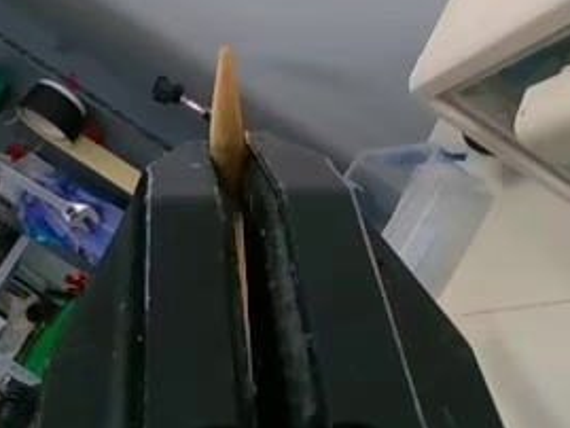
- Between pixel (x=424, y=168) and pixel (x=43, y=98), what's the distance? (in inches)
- Somewhere around 22.4 inches.
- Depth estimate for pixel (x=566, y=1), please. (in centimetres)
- Around 29.4 centimetres.
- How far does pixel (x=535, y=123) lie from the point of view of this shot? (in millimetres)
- Approximately 313 millimetres.
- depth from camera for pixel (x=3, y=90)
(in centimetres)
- It's about 121.3 centimetres away.
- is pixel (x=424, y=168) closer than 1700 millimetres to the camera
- yes
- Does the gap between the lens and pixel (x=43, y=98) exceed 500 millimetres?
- yes
